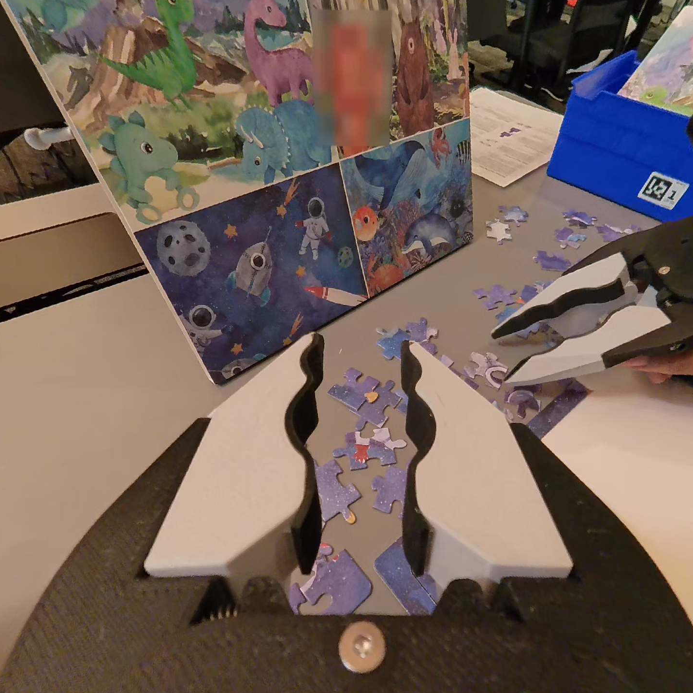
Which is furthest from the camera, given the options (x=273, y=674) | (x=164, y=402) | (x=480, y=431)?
(x=164, y=402)

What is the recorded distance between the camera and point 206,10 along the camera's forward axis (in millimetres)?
226

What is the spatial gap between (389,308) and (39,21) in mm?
255

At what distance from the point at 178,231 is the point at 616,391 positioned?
33.1 centimetres

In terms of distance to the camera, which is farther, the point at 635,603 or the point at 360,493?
the point at 360,493

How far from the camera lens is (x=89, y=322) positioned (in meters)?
0.33

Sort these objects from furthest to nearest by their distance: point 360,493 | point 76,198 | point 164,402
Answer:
point 76,198 > point 164,402 > point 360,493

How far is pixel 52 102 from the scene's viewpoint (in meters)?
0.22

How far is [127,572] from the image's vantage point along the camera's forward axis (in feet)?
0.20

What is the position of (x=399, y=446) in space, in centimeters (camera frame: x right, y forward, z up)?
(3.7, 25.7, -6.9)

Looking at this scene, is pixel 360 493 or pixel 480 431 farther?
pixel 360 493

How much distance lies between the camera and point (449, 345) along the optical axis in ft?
1.05

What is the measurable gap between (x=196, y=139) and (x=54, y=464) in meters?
0.21

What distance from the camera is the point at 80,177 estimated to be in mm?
1824

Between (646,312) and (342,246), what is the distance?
21.4 cm

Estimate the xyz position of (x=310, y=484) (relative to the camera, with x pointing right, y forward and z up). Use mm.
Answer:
(-7, 77, -28)

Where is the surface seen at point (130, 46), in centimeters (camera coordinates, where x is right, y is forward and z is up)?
(-10.3, 21.1, 14.3)

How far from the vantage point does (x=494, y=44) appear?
2.08 metres

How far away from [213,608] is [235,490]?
0.02 meters

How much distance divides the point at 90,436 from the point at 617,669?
294mm

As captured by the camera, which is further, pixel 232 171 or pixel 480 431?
pixel 232 171

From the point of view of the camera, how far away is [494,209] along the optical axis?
0.47 metres

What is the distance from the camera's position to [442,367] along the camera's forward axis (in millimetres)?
114
